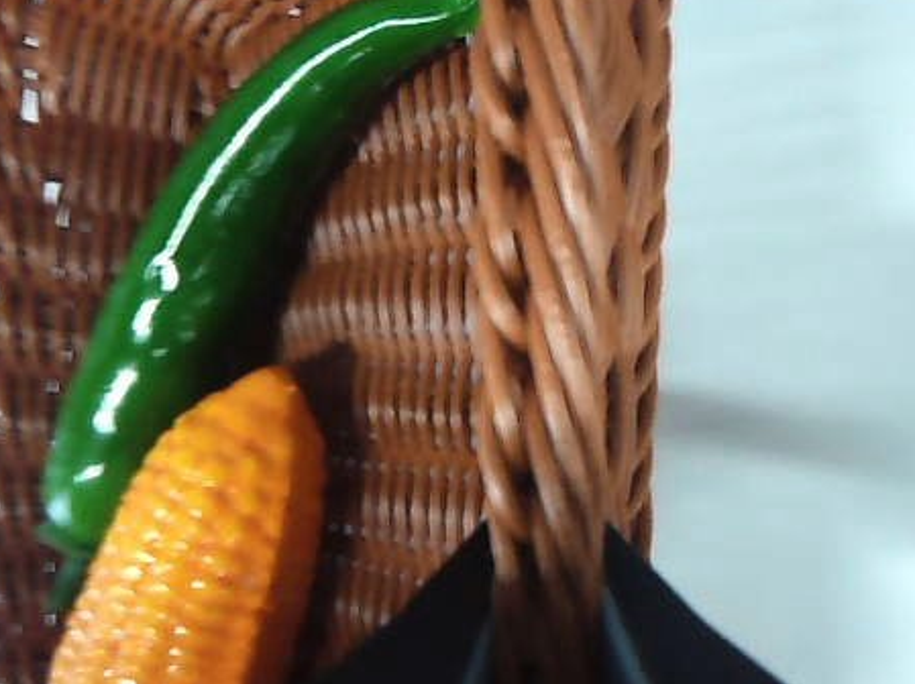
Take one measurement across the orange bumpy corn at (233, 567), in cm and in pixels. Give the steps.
Physical size ~ 4.1 cm
Edge pixels: (111, 527), (309, 593)
Size in pixels = sqrt((309 - 111)**2 + (593 - 527)**2) = 209 px
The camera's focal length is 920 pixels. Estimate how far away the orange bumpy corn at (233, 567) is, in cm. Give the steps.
Depth = focal length * physical size / size in pixels = 920 * 4.1 / 209 = 18.0 cm
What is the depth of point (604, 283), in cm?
11.0
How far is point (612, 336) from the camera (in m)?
0.111
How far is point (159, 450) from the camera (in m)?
0.189
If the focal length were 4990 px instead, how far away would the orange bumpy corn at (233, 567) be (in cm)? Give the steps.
Depth = focal length * physical size / size in pixels = 4990 * 4.1 / 209 = 97.9 cm
